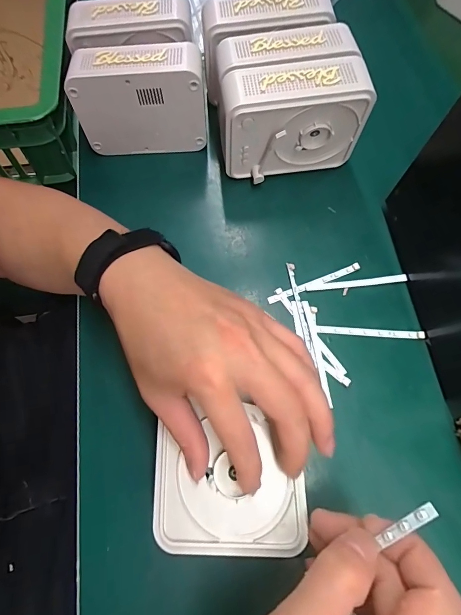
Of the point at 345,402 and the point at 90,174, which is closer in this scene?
the point at 345,402

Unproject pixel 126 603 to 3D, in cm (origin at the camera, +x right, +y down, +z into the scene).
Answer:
(-7.9, 21.8, 28.9)

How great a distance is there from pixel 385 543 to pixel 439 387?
15.0 cm

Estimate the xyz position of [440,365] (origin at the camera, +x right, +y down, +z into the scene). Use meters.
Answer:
(0.168, 0.044, 0.315)

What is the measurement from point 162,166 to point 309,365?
28.7 cm

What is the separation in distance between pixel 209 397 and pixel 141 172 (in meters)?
0.302

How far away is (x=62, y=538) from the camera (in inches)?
16.01

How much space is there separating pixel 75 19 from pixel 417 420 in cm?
46.8

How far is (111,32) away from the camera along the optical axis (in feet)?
1.021

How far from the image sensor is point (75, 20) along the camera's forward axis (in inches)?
12.24

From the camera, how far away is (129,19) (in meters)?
0.312

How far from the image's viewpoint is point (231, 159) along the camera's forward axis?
0.338m

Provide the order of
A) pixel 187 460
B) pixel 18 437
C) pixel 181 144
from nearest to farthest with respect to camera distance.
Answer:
pixel 187 460
pixel 181 144
pixel 18 437

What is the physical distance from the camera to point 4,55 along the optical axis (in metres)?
0.551

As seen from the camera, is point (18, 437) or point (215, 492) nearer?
point (215, 492)

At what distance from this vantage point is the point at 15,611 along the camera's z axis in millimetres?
388

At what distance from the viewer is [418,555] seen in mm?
195

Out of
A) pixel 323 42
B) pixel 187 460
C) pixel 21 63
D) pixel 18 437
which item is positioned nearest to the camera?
pixel 187 460

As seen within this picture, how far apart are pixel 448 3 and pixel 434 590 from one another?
626 millimetres

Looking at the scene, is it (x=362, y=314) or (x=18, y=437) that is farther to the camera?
(x=18, y=437)

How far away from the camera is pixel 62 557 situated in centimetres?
40.0

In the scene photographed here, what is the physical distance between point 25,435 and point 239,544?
1.069 ft

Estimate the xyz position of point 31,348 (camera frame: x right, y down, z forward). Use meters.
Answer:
(-0.289, 0.058, 0.509)
